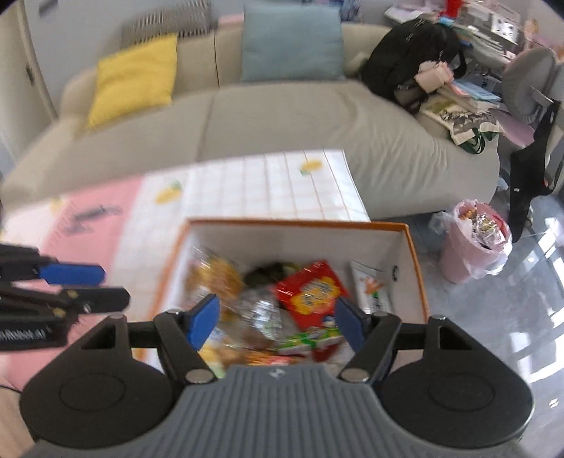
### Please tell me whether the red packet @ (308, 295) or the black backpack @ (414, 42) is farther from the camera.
black backpack

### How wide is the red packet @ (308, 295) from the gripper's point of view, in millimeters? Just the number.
82

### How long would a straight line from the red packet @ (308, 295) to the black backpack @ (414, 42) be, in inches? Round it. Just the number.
37

